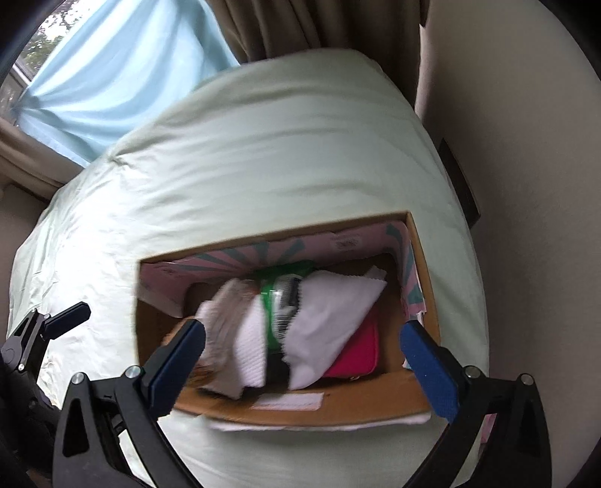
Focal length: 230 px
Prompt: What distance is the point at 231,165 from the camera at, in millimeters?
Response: ~336 mm

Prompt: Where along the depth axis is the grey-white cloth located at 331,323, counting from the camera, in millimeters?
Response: ~194 mm

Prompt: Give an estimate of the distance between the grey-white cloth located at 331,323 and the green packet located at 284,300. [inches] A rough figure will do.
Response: ~2 in

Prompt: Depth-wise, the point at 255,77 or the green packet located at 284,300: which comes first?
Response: the green packet located at 284,300

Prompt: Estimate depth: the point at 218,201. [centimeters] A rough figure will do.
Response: ~32 cm

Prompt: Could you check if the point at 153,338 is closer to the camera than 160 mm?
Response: no

